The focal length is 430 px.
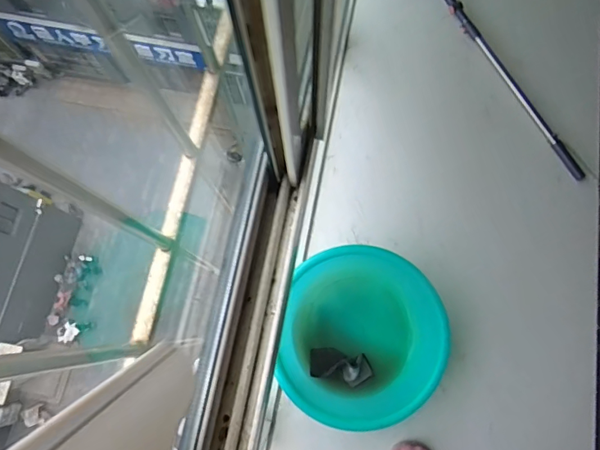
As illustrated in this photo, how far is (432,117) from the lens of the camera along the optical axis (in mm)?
1219

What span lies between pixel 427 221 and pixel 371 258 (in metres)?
0.268

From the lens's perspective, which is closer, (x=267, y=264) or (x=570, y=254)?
(x=267, y=264)

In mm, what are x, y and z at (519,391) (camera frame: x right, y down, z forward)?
(539, 406, 1056)

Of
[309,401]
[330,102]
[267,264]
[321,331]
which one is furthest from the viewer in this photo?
[330,102]

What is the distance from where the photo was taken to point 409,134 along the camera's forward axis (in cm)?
121.9

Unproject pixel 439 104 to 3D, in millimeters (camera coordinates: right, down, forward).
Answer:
(396, -343, 1199)

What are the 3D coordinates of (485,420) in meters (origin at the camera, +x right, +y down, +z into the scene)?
(0.456, 0.480, 1.069)

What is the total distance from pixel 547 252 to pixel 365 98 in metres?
0.649

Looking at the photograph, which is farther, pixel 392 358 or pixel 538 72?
pixel 538 72

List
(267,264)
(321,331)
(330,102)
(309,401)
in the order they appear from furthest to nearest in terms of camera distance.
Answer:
(330,102), (321,331), (309,401), (267,264)

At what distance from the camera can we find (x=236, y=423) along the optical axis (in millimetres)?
579

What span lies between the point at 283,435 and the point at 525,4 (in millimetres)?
1313

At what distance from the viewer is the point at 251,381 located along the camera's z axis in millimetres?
591

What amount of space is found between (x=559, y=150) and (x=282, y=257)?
35.21 inches

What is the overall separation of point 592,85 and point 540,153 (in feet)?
0.682

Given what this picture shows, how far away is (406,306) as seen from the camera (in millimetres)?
969

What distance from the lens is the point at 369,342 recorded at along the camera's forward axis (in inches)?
40.31

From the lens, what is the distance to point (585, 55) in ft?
3.486

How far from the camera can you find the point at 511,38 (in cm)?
125.7

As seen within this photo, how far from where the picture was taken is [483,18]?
4.306 feet

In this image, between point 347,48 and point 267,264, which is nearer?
point 267,264

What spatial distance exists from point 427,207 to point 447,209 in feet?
0.207
